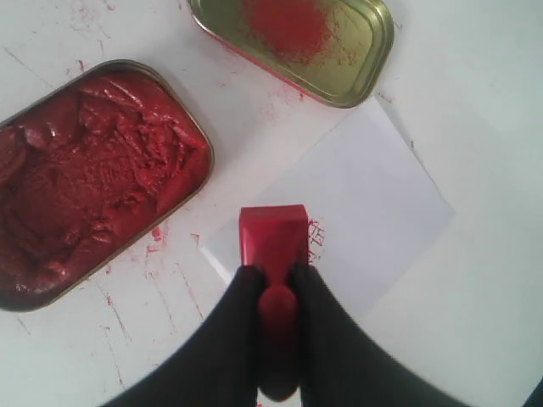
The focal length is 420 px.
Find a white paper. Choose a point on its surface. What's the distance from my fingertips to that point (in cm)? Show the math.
Where the fingertips would meet: pixel (276, 295), depth ~ 12.0 cm
White paper: pixel (377, 211), depth ~ 28.4 cm
Ahead = object depth - fingertip depth = 28.4 - 12.0 = 16.4 cm
Right of the fingertips ~ 7.1 cm
Down from the fingertips ~ -1.3 cm
Total distance = sqrt(ahead**2 + right**2 + down**2) = sqrt(16.4**2 + 7.1**2 + (-1.3)**2) = 17.9 cm
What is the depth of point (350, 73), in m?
0.286
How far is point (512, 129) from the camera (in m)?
0.329
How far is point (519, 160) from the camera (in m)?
0.329
